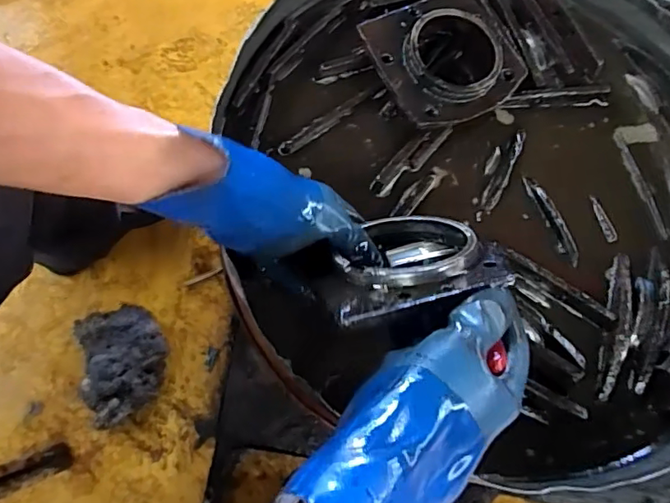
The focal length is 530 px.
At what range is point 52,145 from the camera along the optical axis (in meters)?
0.342

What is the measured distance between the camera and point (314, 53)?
1.947 feet

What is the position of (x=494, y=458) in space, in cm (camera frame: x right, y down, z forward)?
(13.9, 17.7, 49.9)

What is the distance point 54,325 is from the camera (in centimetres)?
82.7

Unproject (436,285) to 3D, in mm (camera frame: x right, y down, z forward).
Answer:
(71, 22, 382)

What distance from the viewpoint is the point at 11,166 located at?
341 millimetres

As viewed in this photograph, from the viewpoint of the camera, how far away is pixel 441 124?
557 millimetres

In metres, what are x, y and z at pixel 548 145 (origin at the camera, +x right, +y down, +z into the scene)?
(0.242, -0.124, 0.596)

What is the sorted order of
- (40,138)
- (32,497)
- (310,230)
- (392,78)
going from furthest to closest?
(32,497), (392,78), (310,230), (40,138)

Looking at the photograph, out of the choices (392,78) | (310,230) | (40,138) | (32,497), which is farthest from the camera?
(32,497)

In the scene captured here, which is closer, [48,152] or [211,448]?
[48,152]

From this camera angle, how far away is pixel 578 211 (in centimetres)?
58.0

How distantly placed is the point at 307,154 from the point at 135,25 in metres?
0.670

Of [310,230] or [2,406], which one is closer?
[310,230]

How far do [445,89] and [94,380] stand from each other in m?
0.614

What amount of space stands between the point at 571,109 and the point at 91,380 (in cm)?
72.6

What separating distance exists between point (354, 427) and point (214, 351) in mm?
608

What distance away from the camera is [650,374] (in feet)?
1.767

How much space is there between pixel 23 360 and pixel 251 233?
0.604 meters

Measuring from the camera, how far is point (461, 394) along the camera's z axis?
0.310 meters

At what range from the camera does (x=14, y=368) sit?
2.667 feet

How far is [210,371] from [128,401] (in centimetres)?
12.5

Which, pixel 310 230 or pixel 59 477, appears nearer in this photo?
pixel 310 230
